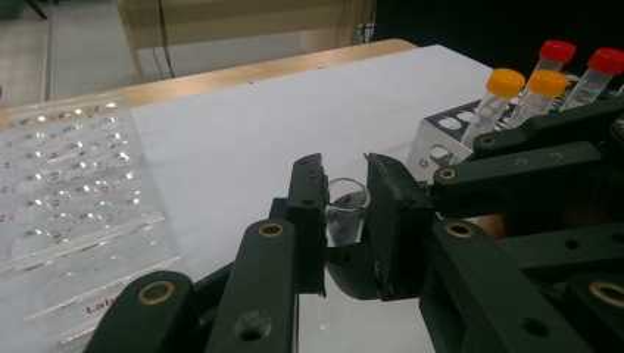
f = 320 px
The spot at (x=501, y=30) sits 1003mm from the camera.
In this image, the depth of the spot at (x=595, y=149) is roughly 98mm.
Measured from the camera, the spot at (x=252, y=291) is 54mm away.
